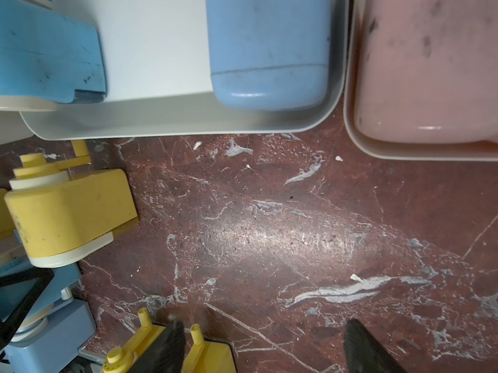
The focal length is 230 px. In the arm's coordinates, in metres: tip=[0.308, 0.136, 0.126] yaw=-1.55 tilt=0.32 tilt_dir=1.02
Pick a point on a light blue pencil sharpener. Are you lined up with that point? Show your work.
Light blue pencil sharpener: pixel (22, 60)
Where the gripper would land: (300, 223)
Error right in the image ~ -0.183 m
Error up in the image ~ 0.114 m
Image right, in the arm's axes = (cos(yaw), sin(yaw)) = (cos(-1.55), sin(-1.55)) = (0.021, -1.000)
Image up, in the arm's axes = (-sin(yaw), cos(yaw)) = (1.000, 0.021)
Move = error right * image right + error up * image up = -0.183 * (0.021, -1.000) + 0.114 * (1.000, 0.021) = (0.110, 0.185) m
New position = tip + move = (0.308, 0.136) + (0.110, 0.185) = (0.418, 0.321) m
Length of the move = sqrt(0.110**2 + 0.185**2) = 0.215 m
Lined up (within 0.02 m)? 0.215 >= 0.02, so no
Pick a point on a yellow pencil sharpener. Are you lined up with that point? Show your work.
Yellow pencil sharpener: pixel (69, 214)
Where the gripper would land: (300, 223)
Error right in the image ~ -0.181 m
Error up in the image ~ 0.010 m
Image right, in the arm's axes = (cos(yaw), sin(yaw)) = (cos(-1.55), sin(-1.55)) = (0.021, -1.000)
Image up, in the arm's axes = (-sin(yaw), cos(yaw)) = (1.000, 0.021)
Move = error right * image right + error up * image up = -0.181 * (0.021, -1.000) + 0.010 * (1.000, 0.021) = (0.006, 0.181) m
New position = tip + move = (0.308, 0.136) + (0.006, 0.181) = (0.314, 0.317) m
Length of the move = sqrt(0.006**2 + 0.181**2) = 0.181 m
Lined up (within 0.02 m)? 0.181 >= 0.02, so no
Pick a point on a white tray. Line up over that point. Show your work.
White tray: pixel (153, 33)
Where the gripper would land: (300, 223)
Error right in the image ~ -0.124 m
Error up in the image ~ 0.143 m
Image right, in the arm's axes = (cos(yaw), sin(yaw)) = (cos(-1.55), sin(-1.55)) = (0.021, -1.000)
Image up, in the arm's axes = (-sin(yaw), cos(yaw)) = (1.000, 0.021)
Move = error right * image right + error up * image up = -0.124 * (0.021, -1.000) + 0.143 * (1.000, 0.021) = (0.140, 0.127) m
New position = tip + move = (0.308, 0.136) + (0.140, 0.127) = (0.448, 0.263) m
Length of the move = sqrt(0.140**2 + 0.127**2) = 0.189 m
Already lined up (within 0.02 m)? 0.189 >= 0.02, so no
